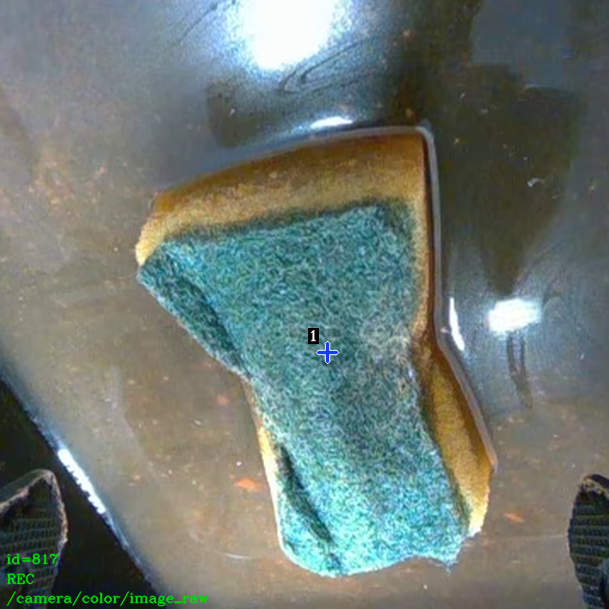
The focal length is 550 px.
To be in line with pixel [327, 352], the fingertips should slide 0.3 cm to the right.
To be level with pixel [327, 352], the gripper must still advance 1.5 cm.
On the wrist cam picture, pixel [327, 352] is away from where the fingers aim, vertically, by 2.1 cm up.
